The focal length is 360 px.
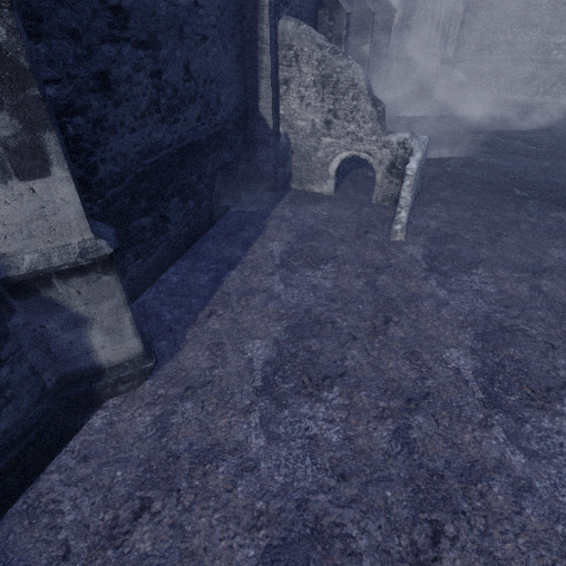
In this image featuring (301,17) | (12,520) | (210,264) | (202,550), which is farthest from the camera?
(301,17)

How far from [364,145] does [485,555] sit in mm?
8958

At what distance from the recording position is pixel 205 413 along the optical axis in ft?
17.3

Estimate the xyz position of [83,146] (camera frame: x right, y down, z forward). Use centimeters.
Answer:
(-307, -211, 536)

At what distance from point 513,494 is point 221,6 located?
10.2 metres

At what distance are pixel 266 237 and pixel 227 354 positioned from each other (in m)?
3.90

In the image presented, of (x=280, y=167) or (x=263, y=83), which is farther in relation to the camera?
(x=280, y=167)

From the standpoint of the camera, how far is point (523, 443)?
4.83m

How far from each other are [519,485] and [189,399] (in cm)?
442

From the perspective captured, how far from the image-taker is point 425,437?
4927mm

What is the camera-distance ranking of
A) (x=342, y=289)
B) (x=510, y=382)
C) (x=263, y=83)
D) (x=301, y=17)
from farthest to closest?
(x=301, y=17) → (x=263, y=83) → (x=342, y=289) → (x=510, y=382)

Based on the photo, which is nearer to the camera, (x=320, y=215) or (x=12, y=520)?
(x=12, y=520)

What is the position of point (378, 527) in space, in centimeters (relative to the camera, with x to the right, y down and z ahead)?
(106, 270, 413)

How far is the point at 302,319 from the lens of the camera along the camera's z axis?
6766 millimetres

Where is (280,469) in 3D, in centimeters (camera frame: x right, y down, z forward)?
(-3, 233, 464)

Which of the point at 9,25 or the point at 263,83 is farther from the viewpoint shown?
the point at 263,83

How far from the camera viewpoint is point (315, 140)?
10.4 m

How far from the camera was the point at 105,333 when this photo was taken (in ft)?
16.4

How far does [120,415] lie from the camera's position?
5.28m

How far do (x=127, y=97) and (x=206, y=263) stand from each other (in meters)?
3.71

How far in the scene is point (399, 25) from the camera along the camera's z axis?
2005cm

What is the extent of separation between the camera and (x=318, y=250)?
865cm

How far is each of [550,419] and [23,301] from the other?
7048mm
